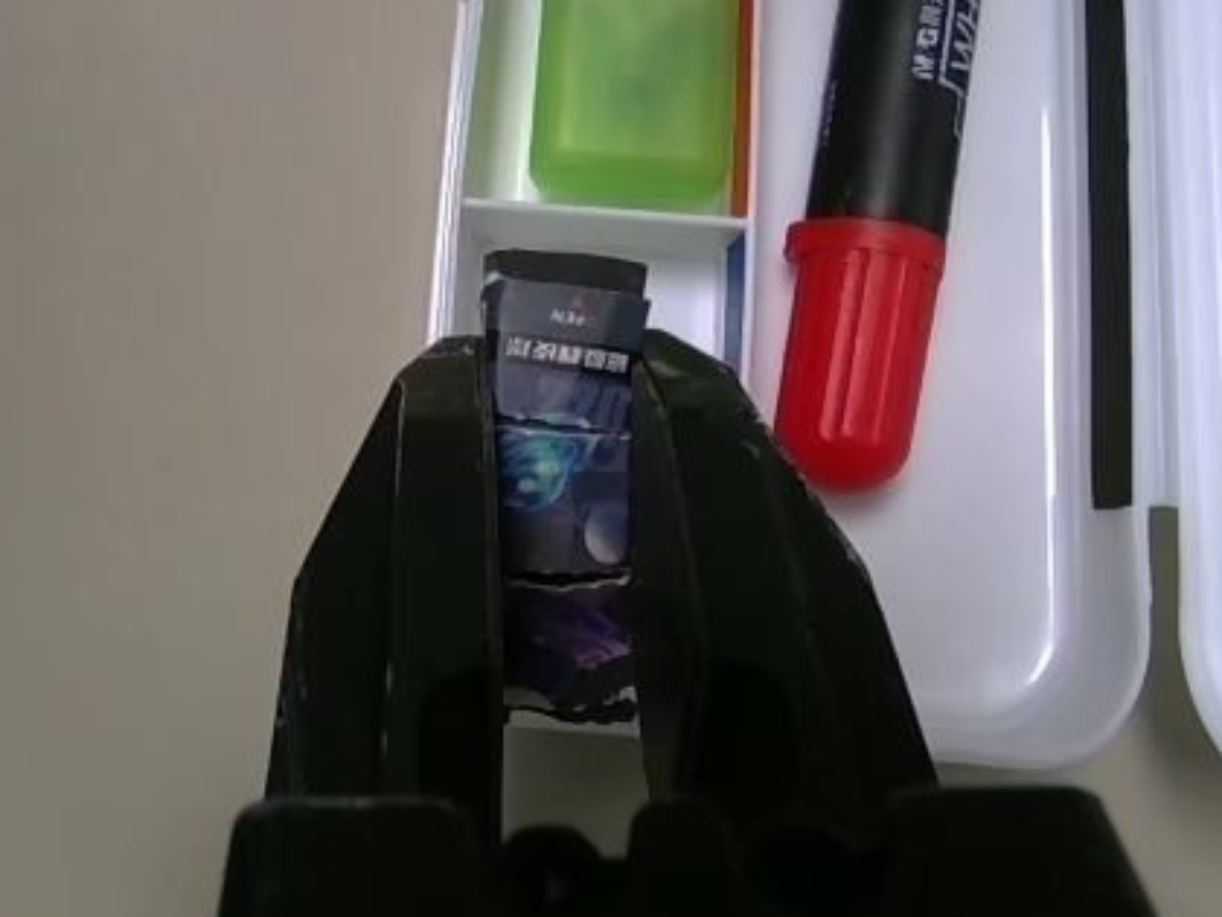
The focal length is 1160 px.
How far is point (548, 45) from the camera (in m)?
0.147
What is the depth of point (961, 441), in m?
0.141
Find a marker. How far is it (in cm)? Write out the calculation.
Location: (865, 248)
Endpoints: (836, 37), (971, 58)
Size in pixels = √((971 - 836)² + (58 - 37)²) = 137 px
Physical size ≈ 1.6 cm
Depth = focal length × physical size / size in pixels = 1160 × 1.6 / 137 = 13.5 cm
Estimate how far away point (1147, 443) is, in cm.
13.3
